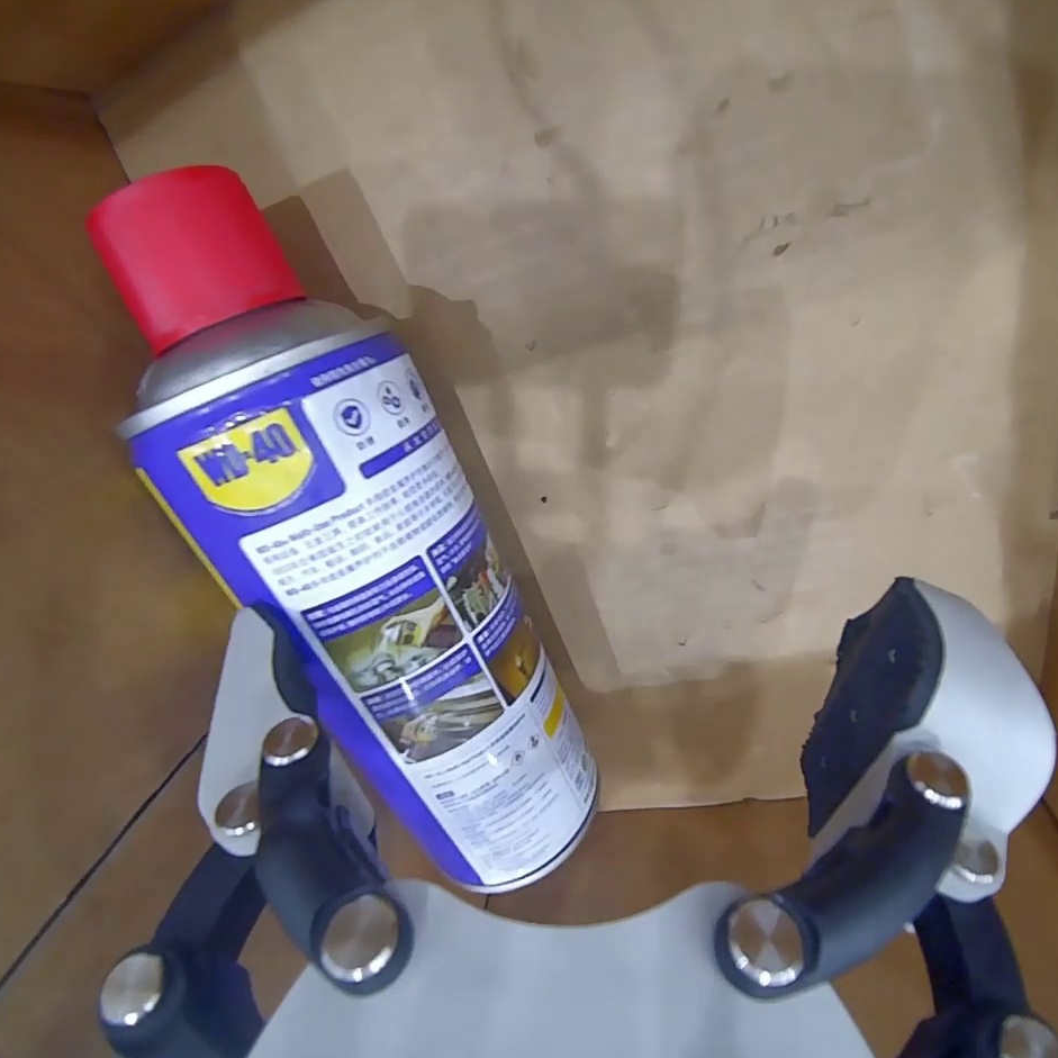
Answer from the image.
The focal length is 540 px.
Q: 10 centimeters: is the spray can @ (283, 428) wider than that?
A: Nope.
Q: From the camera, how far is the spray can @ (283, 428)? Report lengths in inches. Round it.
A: The z-distance from the camera to the spray can @ (283, 428) is 4 inches.
